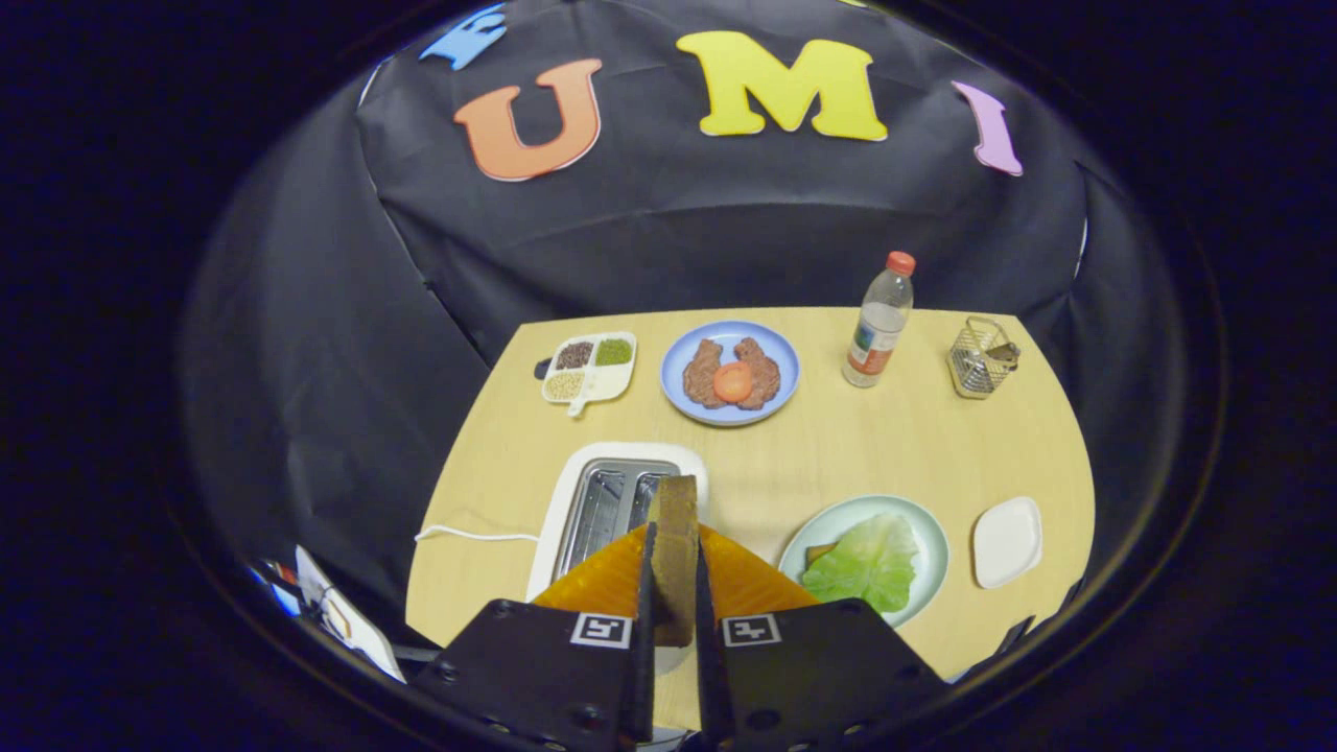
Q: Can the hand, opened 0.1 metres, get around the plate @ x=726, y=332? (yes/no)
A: no
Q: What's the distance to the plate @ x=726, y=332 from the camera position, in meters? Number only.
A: 0.546
